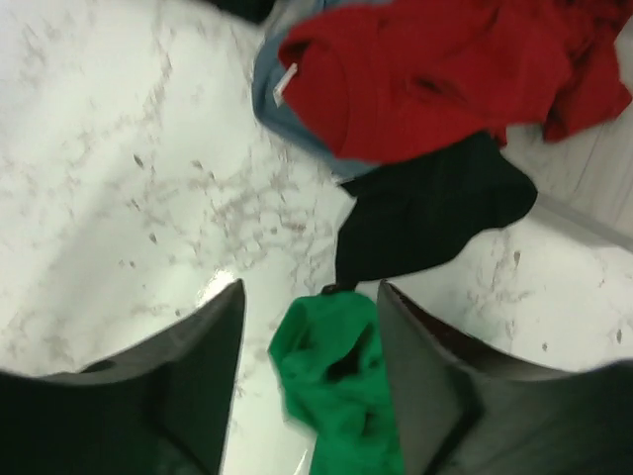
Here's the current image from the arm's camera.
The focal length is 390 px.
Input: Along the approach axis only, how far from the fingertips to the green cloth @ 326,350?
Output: Looks like 6.8 cm.
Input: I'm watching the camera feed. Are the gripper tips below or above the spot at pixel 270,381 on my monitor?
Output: The gripper tips appear above the spot at pixel 270,381 in the image.
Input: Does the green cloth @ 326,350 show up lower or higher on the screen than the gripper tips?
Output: In the photo, the green cloth @ 326,350 appears lower than the gripper tips.
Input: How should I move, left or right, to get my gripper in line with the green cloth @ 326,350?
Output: It's right for the green cloth @ 326,350.
